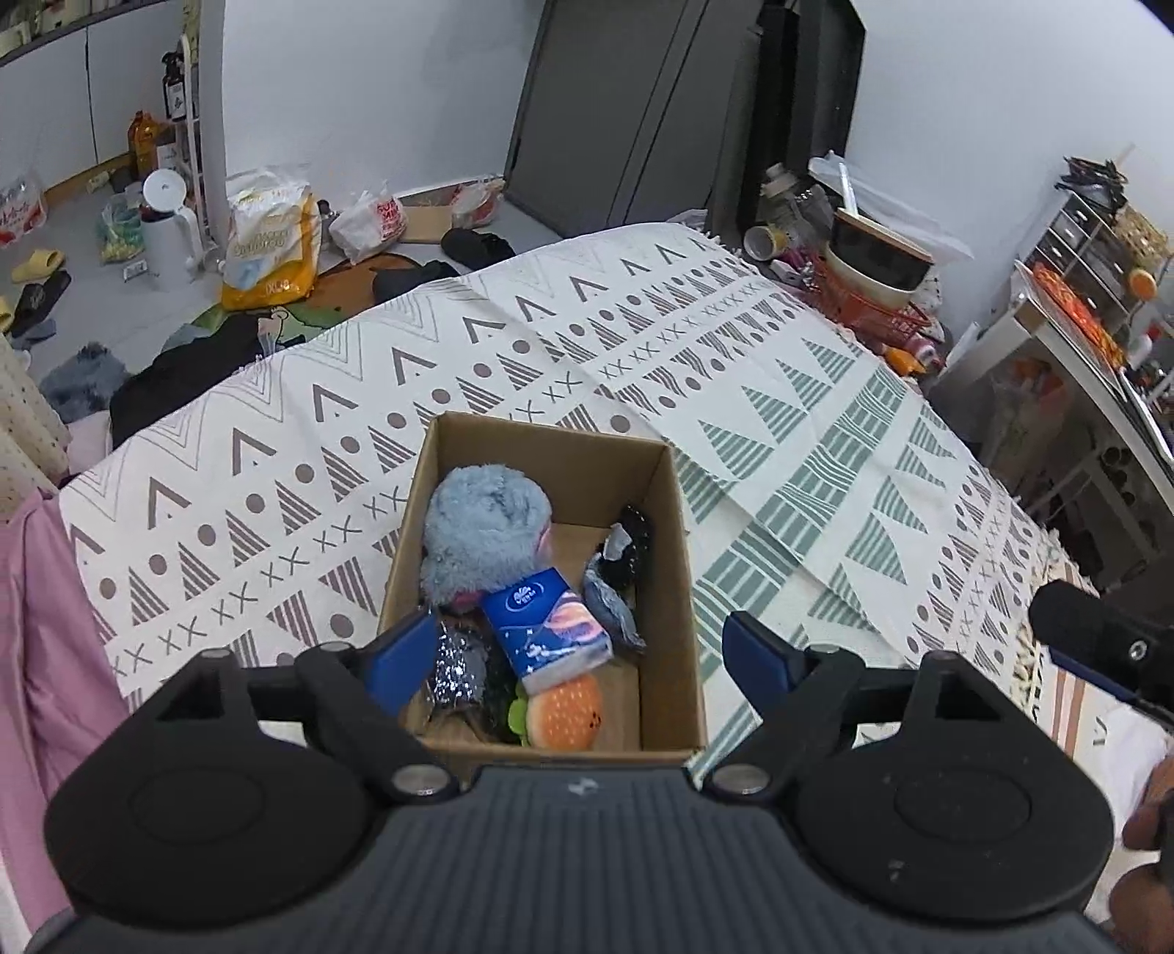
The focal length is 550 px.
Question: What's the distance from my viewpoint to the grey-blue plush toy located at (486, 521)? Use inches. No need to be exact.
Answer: It's roughly 12 in from the lens.

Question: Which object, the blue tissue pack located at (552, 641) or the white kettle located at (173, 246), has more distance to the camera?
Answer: Probably the white kettle.

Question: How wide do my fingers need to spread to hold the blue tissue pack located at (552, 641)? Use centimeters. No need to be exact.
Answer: I'd say 5 cm.

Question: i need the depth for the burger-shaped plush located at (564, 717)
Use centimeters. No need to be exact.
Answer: Somewhere near 27 cm.

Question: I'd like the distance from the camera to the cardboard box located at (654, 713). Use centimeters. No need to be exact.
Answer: That's 29 cm.

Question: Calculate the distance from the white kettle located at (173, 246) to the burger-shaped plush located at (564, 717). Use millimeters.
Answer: Estimated: 1354 mm.

